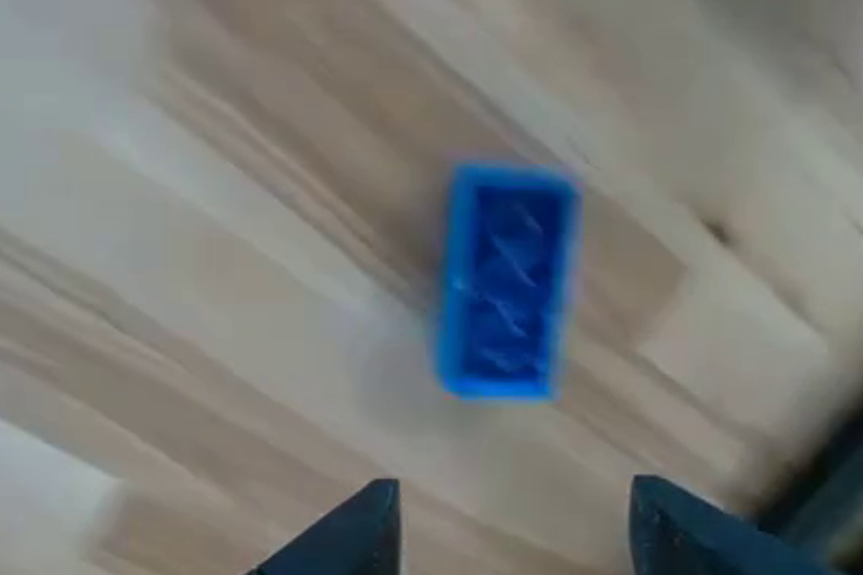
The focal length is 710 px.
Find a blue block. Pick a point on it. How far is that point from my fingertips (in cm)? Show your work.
Where the fingertips would meet: pixel (525, 506), depth ≈ 10.9 cm
Blue block: pixel (507, 285), depth ≈ 20.8 cm
Ahead = object depth - fingertip depth = 20.8 - 10.9 = 9.9 cm
Right of the fingertips ≈ 0.4 cm
Down from the fingertips ≈ -4.8 cm
Total distance = sqrt(ahead^2 + right^2 + down^2) = sqrt(9.9^2 + 0.4^2 + (-4.8)^2) = 11.0 cm
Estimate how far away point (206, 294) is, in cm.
21.4
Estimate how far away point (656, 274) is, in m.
0.24
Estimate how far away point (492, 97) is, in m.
0.21
